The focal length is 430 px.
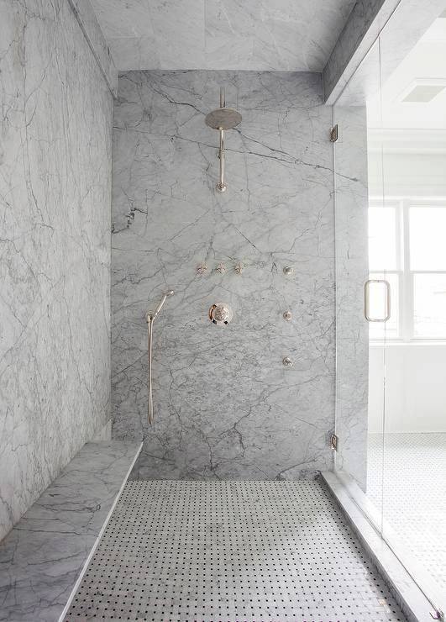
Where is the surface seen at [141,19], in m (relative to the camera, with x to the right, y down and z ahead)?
(-0.43, -1.52, 2.25)

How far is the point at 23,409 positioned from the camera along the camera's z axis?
1467 mm

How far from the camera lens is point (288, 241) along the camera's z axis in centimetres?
271

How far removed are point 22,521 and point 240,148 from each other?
7.52 feet

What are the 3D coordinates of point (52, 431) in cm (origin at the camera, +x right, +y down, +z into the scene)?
(-69, 49, 173)

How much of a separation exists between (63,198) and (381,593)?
6.59 feet

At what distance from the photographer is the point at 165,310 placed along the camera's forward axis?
2.71m

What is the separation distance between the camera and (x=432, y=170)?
1539 millimetres

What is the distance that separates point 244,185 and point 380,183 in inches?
37.2

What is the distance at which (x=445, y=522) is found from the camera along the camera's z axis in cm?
167

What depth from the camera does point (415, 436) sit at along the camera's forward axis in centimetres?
178

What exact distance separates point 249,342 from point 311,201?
0.98 meters

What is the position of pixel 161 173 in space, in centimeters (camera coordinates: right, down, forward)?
(-39, -86, 270)

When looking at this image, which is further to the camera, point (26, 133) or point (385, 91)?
point (385, 91)

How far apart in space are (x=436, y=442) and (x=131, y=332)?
1.80 metres

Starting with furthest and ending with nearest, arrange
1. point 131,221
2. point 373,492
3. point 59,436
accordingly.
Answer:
point 131,221, point 373,492, point 59,436

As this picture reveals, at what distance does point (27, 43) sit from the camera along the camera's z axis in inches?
57.2

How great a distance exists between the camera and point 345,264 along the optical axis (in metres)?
2.67

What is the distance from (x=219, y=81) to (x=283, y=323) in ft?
5.18

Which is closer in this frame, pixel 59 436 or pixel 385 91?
pixel 59 436

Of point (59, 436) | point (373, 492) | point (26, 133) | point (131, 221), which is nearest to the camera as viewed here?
point (26, 133)

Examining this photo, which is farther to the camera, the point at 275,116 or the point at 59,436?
the point at 275,116

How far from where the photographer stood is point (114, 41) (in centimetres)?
242
